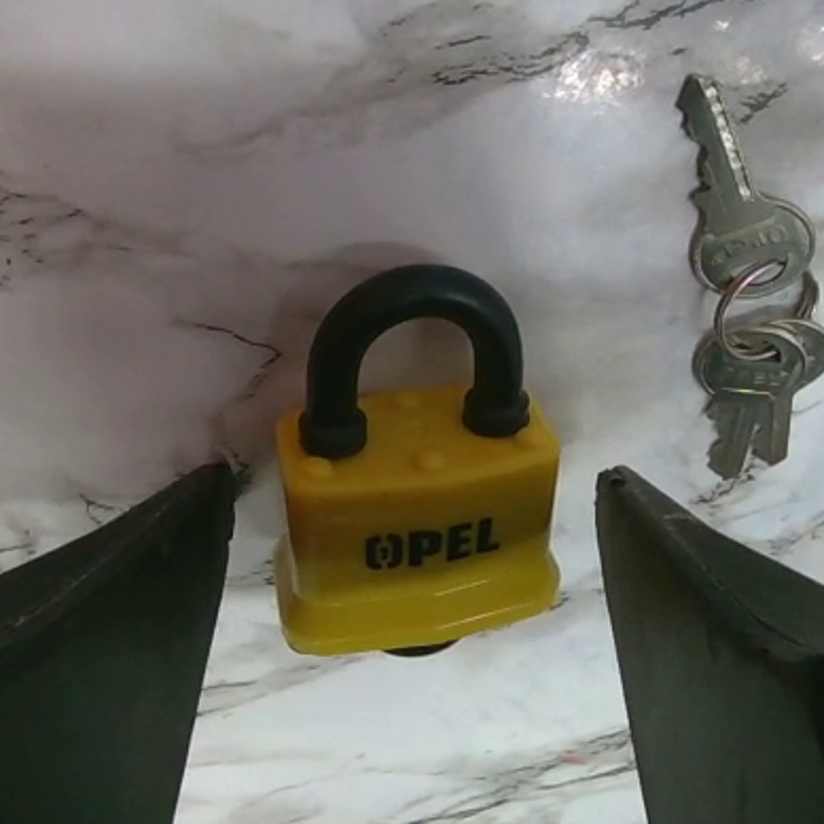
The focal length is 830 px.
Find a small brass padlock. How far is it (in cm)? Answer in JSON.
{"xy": [422, 490], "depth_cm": 12.5}
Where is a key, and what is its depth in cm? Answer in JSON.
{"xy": [750, 388], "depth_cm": 15.6}
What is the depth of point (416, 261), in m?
0.129
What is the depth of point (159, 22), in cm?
10.2
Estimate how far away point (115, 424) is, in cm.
13.9
